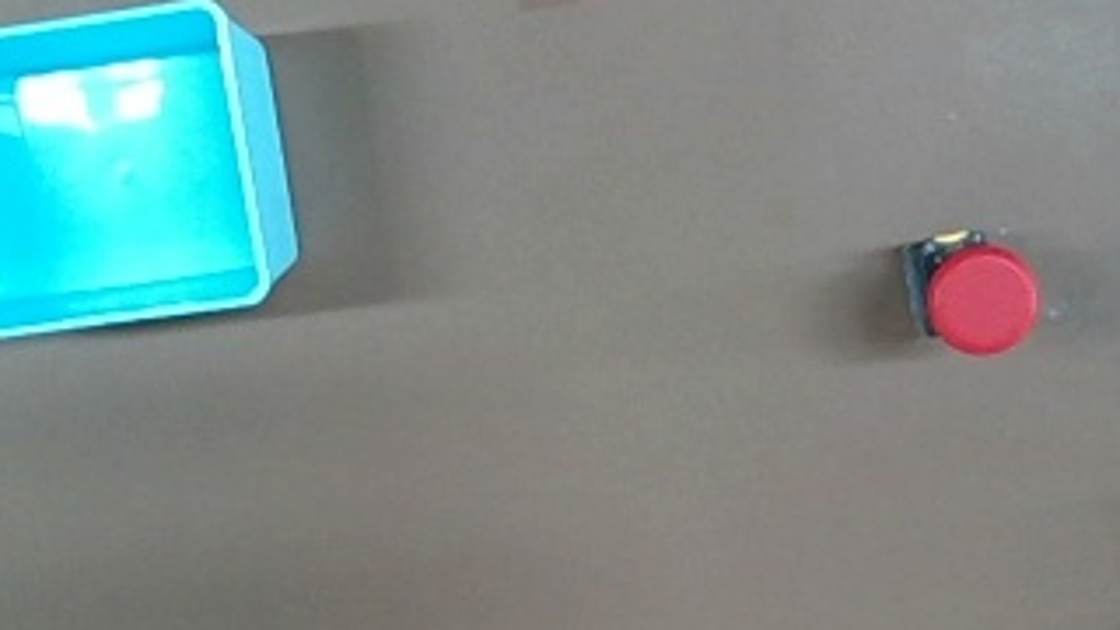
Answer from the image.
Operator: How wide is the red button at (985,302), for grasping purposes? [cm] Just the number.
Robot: 3.8
